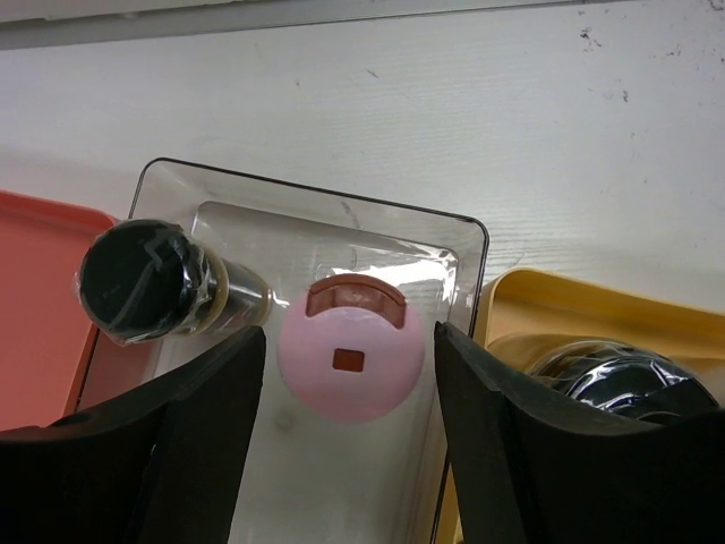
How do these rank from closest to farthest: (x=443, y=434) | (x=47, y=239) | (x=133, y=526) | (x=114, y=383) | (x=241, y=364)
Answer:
(x=133, y=526) < (x=241, y=364) < (x=114, y=383) < (x=443, y=434) < (x=47, y=239)

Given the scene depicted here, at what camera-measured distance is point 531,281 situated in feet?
0.668

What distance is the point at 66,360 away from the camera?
24.6cm

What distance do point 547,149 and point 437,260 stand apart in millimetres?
92

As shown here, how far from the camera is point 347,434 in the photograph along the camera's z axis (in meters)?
0.238

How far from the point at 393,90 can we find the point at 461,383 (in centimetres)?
20.8

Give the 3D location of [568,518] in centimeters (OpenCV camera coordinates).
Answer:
(2.7, 3.2, 5.8)

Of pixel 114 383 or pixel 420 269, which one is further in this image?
pixel 420 269

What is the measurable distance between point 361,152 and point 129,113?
0.143 m

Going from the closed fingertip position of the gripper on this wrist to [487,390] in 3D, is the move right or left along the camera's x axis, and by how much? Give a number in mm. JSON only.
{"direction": "right", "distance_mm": 30}

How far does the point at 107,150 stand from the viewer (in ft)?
0.870

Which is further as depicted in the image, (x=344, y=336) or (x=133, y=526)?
(x=344, y=336)

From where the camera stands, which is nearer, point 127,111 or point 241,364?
point 241,364

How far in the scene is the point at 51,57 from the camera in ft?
0.904

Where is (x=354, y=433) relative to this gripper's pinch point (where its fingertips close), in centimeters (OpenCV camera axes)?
(-0.1, 6.5, 8.9)

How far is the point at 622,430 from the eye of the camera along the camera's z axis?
0.060 meters

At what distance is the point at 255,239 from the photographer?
0.254m

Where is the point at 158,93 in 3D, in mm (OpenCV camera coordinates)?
(-126, -111, 270)

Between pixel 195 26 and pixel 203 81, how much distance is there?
44mm

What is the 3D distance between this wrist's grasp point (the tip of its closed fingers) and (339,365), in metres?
0.020

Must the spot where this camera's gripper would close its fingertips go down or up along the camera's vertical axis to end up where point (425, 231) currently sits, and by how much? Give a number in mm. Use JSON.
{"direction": "up", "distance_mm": 44}

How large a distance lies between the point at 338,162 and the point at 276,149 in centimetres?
3.7

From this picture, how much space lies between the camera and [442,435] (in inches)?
9.20

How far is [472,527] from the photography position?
0.099 meters

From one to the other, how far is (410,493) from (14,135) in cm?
31.1

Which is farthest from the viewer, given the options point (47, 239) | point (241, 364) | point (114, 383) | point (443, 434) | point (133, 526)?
point (47, 239)

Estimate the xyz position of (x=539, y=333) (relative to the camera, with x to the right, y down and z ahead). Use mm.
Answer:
(94, 31, 239)
